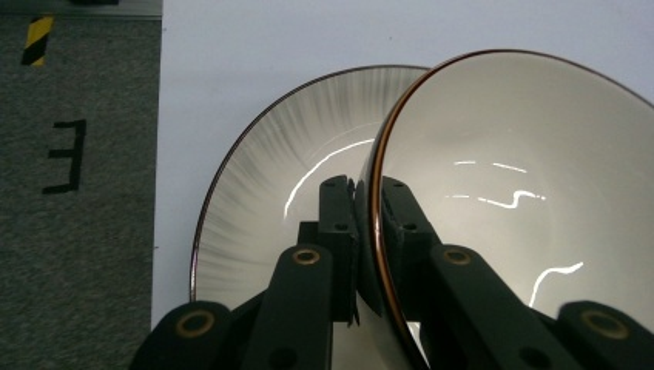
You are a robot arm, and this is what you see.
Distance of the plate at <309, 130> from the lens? 14.9 centimeters
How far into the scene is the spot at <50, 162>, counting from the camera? 74.8 centimeters
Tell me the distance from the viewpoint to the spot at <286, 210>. 14.2 centimeters
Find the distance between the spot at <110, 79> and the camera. 86.6 centimeters
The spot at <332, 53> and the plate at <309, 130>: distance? 7.4 centimeters
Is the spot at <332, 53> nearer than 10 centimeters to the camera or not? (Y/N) N
